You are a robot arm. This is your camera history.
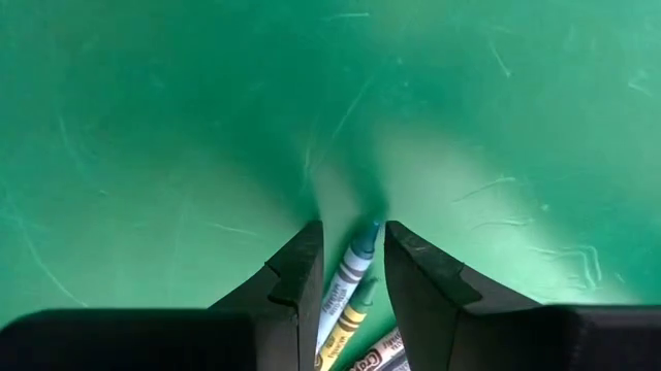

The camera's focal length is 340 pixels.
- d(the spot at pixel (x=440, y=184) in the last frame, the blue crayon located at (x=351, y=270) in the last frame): 4.0 cm
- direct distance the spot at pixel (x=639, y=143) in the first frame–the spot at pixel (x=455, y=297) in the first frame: 9.6 cm
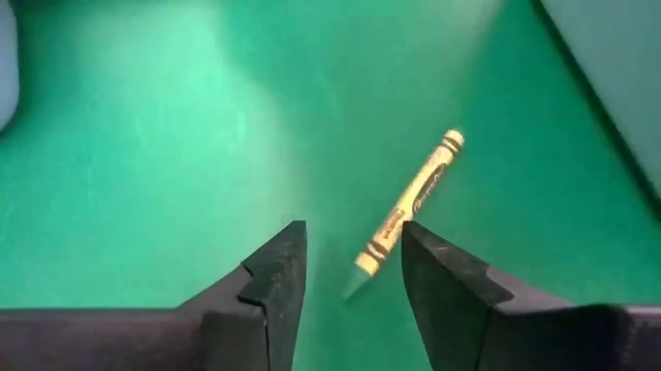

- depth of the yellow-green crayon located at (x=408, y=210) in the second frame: 14.9 cm
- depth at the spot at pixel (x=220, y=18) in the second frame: 21.2 cm
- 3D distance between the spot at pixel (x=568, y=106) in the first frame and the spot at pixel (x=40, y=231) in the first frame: 16.1 cm
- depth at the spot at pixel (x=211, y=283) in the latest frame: 13.9 cm
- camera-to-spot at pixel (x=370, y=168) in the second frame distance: 16.1 cm
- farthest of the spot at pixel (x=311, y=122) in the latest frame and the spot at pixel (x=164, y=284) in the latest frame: The spot at pixel (x=311, y=122) in the latest frame
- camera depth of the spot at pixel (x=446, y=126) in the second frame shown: 17.0 cm
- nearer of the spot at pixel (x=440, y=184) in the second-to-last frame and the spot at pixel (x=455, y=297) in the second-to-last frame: The spot at pixel (x=455, y=297) in the second-to-last frame
